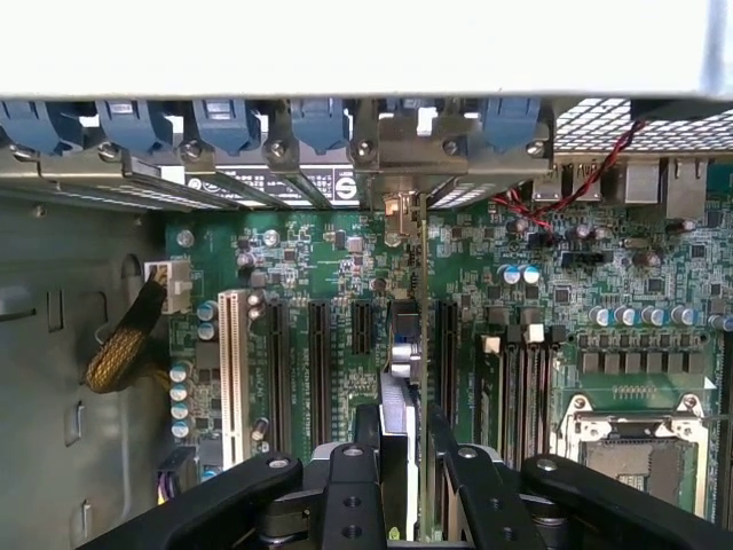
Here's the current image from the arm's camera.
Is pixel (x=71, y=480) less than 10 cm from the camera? no
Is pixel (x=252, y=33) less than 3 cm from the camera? no
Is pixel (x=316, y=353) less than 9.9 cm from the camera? no
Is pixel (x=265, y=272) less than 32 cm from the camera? yes
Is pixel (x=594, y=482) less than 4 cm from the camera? no
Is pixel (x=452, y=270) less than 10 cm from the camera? no
